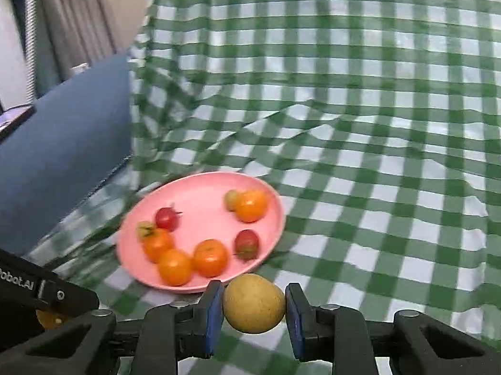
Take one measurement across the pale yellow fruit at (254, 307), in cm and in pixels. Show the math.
Actual size ≈ 2.4 cm
Edge pixels: (254, 273), (254, 334)
Apparent size = 334 − 273 = 61 px
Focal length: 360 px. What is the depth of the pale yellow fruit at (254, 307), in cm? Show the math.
Depth = focal length × actual size ÷ apparent size = 360 × 2.4 ÷ 61 = 14.2 cm
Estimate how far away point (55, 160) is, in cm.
41.9
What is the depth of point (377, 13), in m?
0.56
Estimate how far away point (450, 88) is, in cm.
52.0
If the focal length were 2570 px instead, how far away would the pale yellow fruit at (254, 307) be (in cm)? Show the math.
Depth = focal length × actual size ÷ apparent size = 2570 × 2.4 ÷ 61 = 101.1 cm
